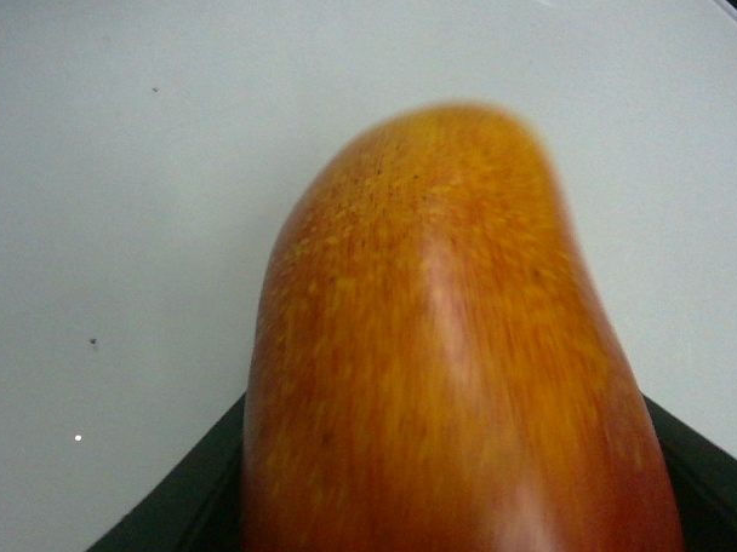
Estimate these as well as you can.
Point (547, 245) has a depth from the camera of 66 mm.
The camera sees point (384, 523) at a depth of 53 mm.
Point (538, 222) is at a depth of 67 mm.
Judging by eye, point (463, 314) is 59 mm from the camera.
Point (264, 295) is at a depth of 74 mm.
Judging by eye, point (673, 475) is 69 mm from the camera.
The camera sees point (336, 188) at a depth of 73 mm.
